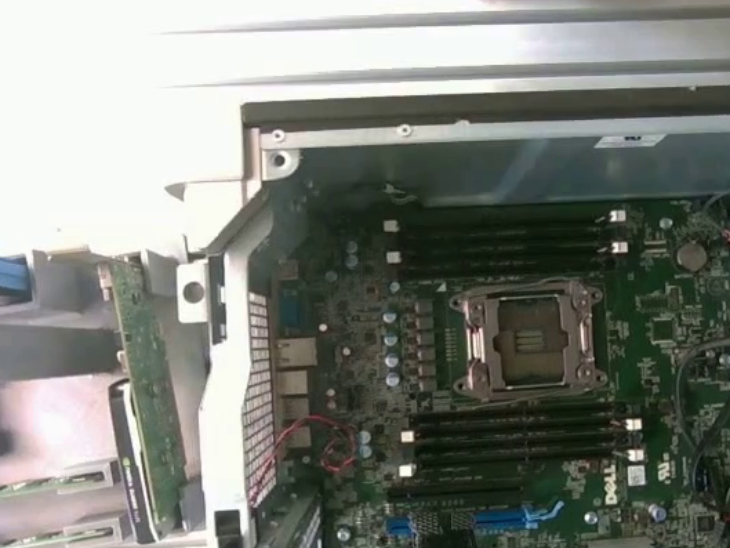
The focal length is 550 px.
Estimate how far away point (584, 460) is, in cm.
36.2
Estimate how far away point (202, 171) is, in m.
0.21
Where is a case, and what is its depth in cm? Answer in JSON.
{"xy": [529, 130], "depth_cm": 21.6}
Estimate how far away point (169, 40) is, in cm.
38.0
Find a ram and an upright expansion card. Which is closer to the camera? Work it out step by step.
Ram: at (32, 482), depth ≈ 35.7 cm
Upright expansion card: at (148, 392), depth ≈ 31.0 cm
Depths: 31.0 < 35.7
Closer to the camera: upright expansion card
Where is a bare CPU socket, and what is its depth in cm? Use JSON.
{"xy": [529, 337], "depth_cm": 35.9}
